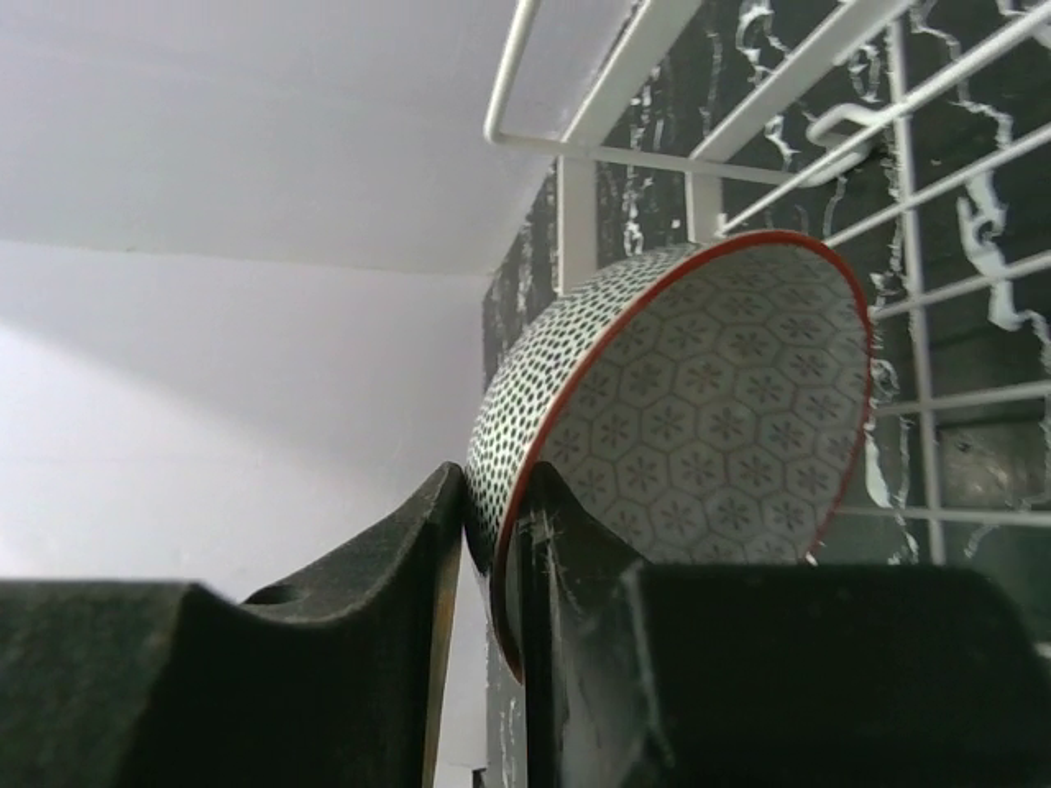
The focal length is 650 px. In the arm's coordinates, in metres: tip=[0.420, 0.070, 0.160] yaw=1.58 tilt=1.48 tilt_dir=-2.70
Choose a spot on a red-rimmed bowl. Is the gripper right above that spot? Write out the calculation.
Red-rimmed bowl: at (692, 386)
Spot straight below the gripper: (993, 487)
Gap right in the picture ≈ -0.021 m
Gap up in the picture ≈ 0.030 m
Picture right, in the arm's axes = (cos(yaw), sin(yaw)) = (cos(1.58), sin(1.58)) = (-0.009, 1.000)
Picture up, in the arm's axes = (-sin(yaw), cos(yaw)) = (-1.000, -0.009)
Move = gap right × picture right + gap up × picture up = -0.021 × (-0.009, 1.000) + 0.030 × (-1.000, -0.009) = (-0.030, -0.021) m
Goal = tip + move = (0.420, 0.070) + (-0.030, -0.021) = (0.390, 0.049) m
Distance to move = √((-0.030)² + (-0.021)²) = 0.037 m
Lined up (within 0.02 m)? 0.037 ≥ 0.02, so no
